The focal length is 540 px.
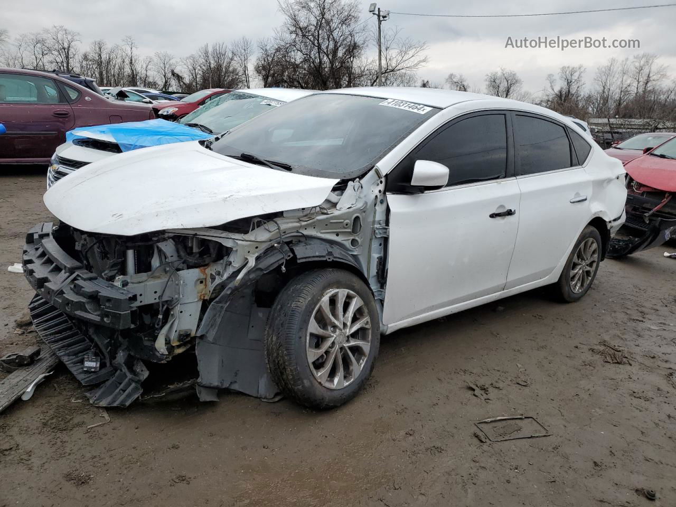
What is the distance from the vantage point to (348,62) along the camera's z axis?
32562 millimetres

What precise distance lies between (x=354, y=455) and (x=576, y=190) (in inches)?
116

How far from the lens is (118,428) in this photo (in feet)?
8.98

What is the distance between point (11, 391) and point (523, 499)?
105 inches

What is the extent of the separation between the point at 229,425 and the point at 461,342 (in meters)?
1.92

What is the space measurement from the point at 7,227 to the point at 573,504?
6323 mm

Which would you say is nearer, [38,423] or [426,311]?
[38,423]

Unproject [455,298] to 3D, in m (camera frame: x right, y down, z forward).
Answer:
(0.79, 0.30, 3.65)

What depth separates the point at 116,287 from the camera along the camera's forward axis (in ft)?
8.36

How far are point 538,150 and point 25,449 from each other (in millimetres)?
3820

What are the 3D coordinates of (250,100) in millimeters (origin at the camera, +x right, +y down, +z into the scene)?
(-1180, -2064, 7301)

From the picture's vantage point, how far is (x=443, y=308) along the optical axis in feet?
11.9

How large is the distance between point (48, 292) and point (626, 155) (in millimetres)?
10390

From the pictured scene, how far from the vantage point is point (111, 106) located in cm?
871

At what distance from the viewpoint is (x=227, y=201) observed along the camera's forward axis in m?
2.64

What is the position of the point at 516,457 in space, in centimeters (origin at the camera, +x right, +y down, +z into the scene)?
(91, 104, 275)

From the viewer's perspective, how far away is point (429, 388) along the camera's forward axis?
3.34 metres

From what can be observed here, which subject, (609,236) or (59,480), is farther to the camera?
(609,236)

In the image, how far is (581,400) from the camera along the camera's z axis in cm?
335

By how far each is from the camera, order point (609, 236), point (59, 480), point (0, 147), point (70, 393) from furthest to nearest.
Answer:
point (0, 147) > point (609, 236) > point (70, 393) > point (59, 480)

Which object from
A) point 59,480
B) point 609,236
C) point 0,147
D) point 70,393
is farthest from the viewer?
point 0,147

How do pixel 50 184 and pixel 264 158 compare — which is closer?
pixel 264 158
